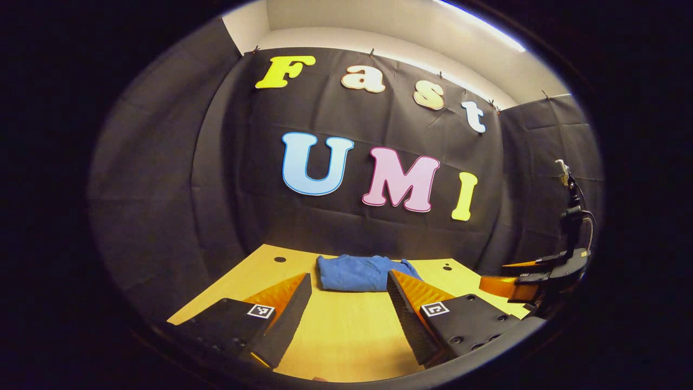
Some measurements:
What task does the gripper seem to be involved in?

Handling or folding cloth

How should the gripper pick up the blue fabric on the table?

Pinch an edge of the fabric gently between the jaws and lift it slowly so it doesn't bunch up.

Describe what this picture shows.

A fisheye view shows a gripper's two jaws over a wooden table with blue fabric on it, another robotic device at the right, and colorful letters spelling "Fast UMI" on a black curtain behind.

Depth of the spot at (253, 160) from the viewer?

In camera coordinates, the spot at (253, 160) has a depth of 759 mm.

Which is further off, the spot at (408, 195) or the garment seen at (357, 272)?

Of the spot at (408, 195) and the garment seen at (357, 272), the one sitting further away is the spot at (408, 195).

